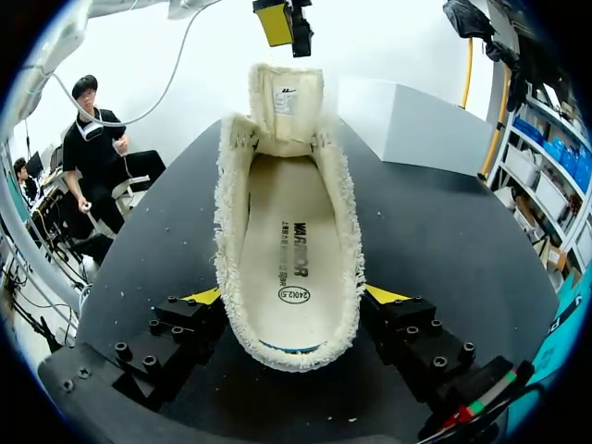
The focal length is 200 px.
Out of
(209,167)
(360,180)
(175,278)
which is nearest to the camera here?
(175,278)

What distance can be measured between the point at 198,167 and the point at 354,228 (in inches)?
10.81

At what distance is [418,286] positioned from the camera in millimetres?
133

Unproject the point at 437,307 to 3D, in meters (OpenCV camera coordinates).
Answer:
(0.114, 0.071, 0.116)

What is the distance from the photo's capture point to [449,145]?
275 millimetres

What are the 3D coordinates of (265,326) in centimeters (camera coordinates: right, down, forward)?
(-1.5, 5.3, 8.6)

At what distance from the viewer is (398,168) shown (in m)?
0.289

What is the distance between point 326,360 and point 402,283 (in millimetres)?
99

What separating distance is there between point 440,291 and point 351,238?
111 mm

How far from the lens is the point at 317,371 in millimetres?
91

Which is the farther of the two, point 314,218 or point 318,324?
point 314,218

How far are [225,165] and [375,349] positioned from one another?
146 millimetres

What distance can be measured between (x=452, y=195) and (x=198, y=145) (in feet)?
1.629

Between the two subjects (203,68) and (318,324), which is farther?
(203,68)

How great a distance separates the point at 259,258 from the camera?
0.388 feet

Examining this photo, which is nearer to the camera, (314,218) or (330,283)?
(330,283)

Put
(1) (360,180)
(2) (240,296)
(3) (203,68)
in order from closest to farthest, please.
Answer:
(2) (240,296), (1) (360,180), (3) (203,68)

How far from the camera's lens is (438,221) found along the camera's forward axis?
0.635ft

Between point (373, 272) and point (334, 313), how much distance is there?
7.0cm

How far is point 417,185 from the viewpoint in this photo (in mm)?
253

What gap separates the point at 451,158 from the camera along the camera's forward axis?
11.55 inches

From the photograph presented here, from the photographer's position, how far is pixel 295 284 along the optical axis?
107mm

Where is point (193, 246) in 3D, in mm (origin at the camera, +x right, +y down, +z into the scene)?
(-95, 25, 161)
